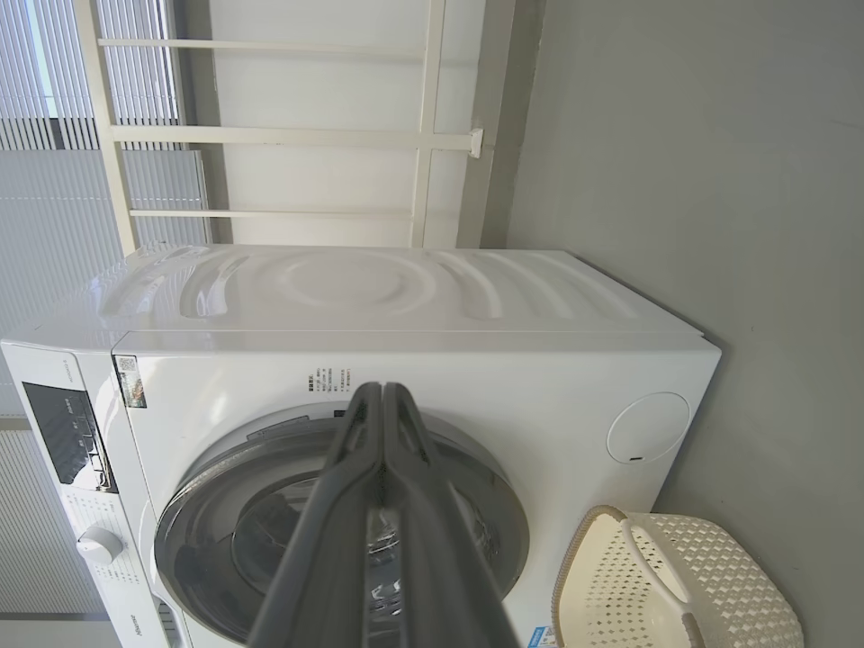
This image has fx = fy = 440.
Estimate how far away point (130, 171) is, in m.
1.154
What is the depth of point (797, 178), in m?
0.403
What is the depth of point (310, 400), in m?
0.471
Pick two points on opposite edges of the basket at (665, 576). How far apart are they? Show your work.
Real size ≈ 23.3 cm
Edge pixels: (559, 576), (766, 576)
Size in the image = 766 − 559 = 207 px
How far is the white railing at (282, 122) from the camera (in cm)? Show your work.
Real size ≈ 81.8 cm
Edge pixels: (96, 127), (433, 118)
Size in the image = √((433 − 96)² + (127 − 118)²) = 337 px
Distance = focal length × real size ÷ size in the image = 440 × 81.8 ÷ 337 = 106.8 cm
